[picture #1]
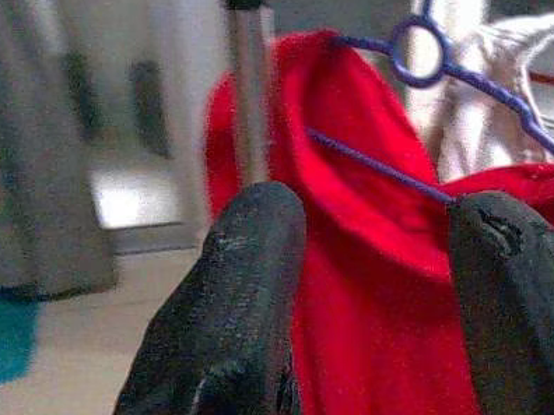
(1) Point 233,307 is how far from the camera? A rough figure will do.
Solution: Around 7 cm
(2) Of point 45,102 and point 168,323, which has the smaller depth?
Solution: Point 168,323
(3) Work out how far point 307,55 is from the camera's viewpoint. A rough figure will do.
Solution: Around 38 cm
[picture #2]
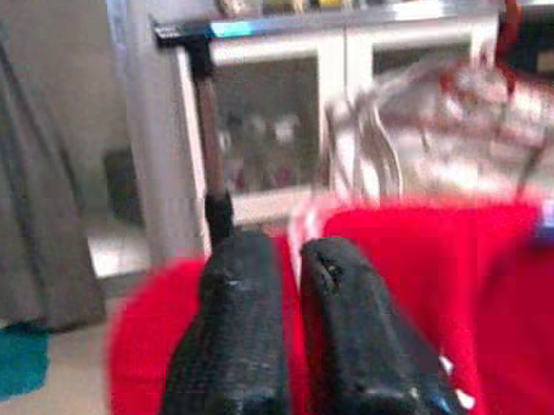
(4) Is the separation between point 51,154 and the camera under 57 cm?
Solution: No
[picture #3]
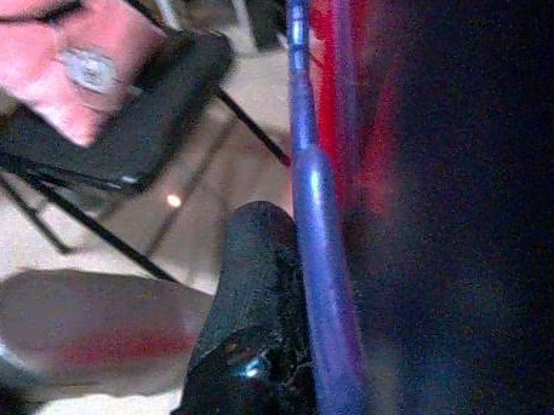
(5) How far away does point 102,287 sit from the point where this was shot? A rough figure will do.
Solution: Around 40 cm
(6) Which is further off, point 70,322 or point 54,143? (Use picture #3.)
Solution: Point 54,143
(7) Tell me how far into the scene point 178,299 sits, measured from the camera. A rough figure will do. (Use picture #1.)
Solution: Around 7 cm
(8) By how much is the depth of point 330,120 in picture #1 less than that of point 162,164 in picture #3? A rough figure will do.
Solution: 42 cm
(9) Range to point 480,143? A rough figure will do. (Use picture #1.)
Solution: Around 43 cm
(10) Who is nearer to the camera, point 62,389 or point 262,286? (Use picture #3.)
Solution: Point 262,286
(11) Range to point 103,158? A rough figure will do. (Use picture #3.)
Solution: Around 82 cm
